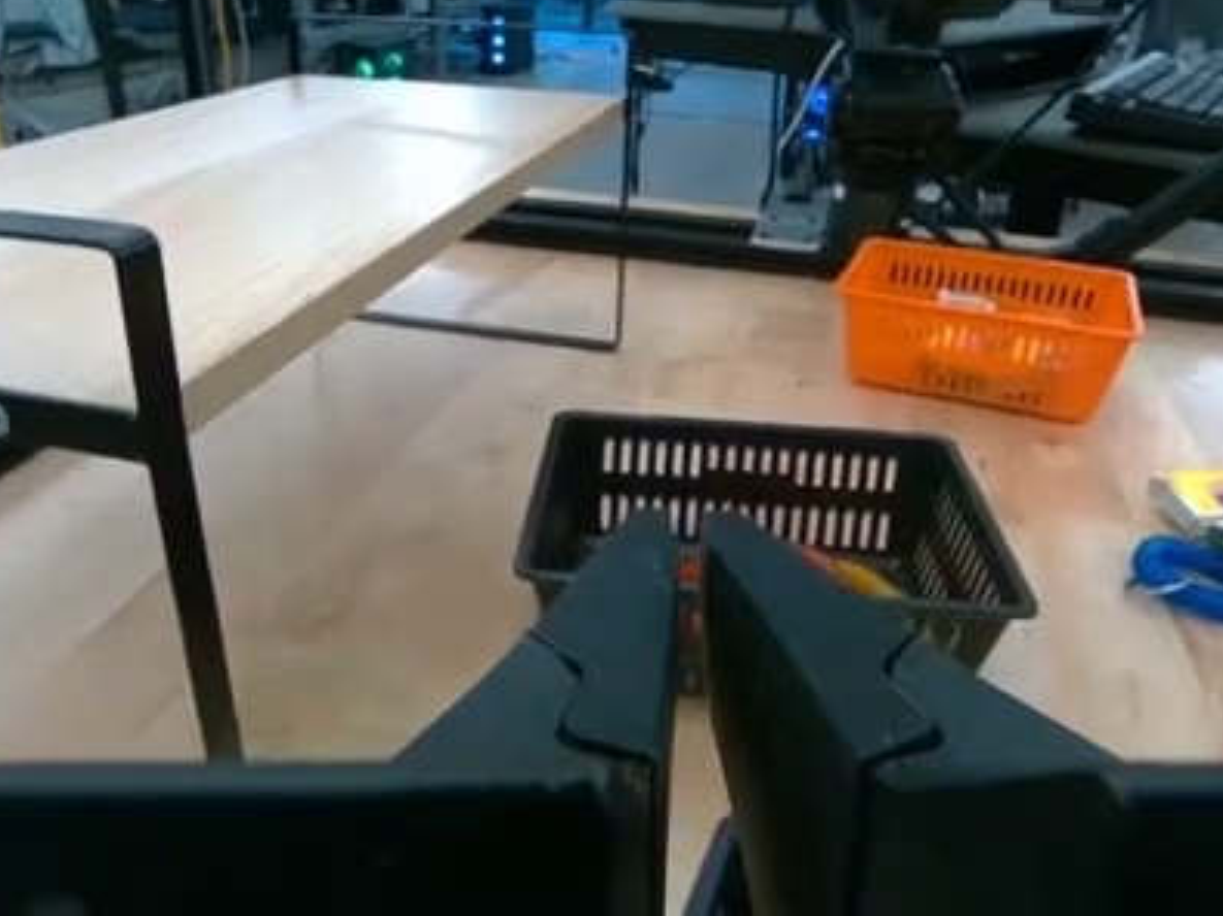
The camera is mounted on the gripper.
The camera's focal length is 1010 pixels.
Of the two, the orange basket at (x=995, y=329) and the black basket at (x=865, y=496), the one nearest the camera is the black basket.
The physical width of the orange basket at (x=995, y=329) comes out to 0.14 m.
